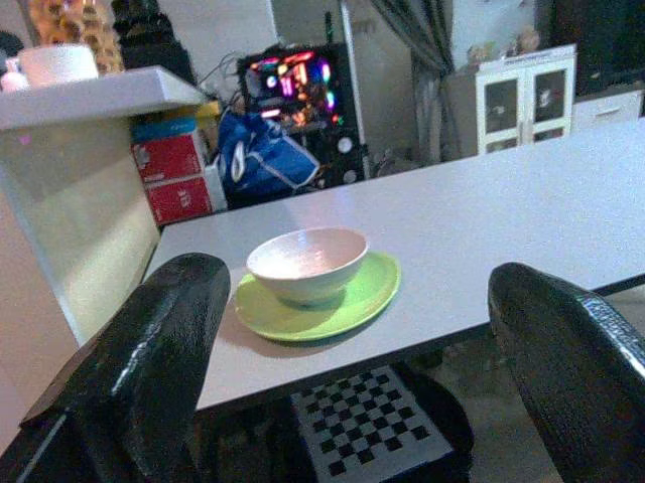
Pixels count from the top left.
Let me check the distance from the bowl located at <305, 266> to the blue bag located at <263, 163>.
Answer: roughly 23.3 inches
So which is further, the blue bag or the bowl located at <305, 266>?
Answer: The blue bag sits farther back.
Give your best guess for how wide the blue bag is.
Answer: I'd say 9.7 inches.
camera to the plate distance pls
Answer: 18.6 inches or so.
